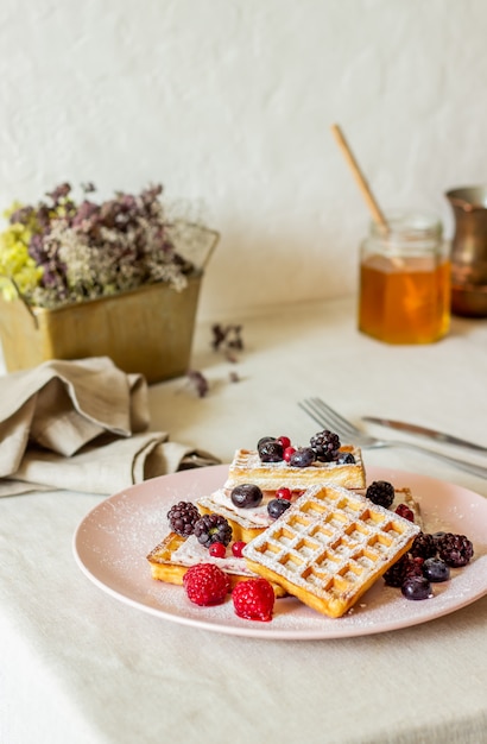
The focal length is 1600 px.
Question: what is distance between point 468,20 and the stack of waffle at 304,531
Answer: 0.74 m.

Question: what is distance between the raspberry at 206,584 and the glass honey jar at 405,279
Answer: 0.53 m.

Question: what is distance between point 216,10 and point 32,416
Answer: 0.45 m.

Question: Report the depth value at the glass honey jar.
Answer: 1.30 m.

Question: Where along the depth axis is the stack of waffle, counting from the camera?
Answer: 0.86 m.

Question: Estimate how far from the lens the raspberry at 206,584 is.
Answer: 0.83 m.

Question: ok so point 32,416 and point 216,10, which one is further away from the camera in this shot
Answer: Point 216,10.

Question: Guess how far point 307,103 is from the lens.
Answer: 1.41 m.

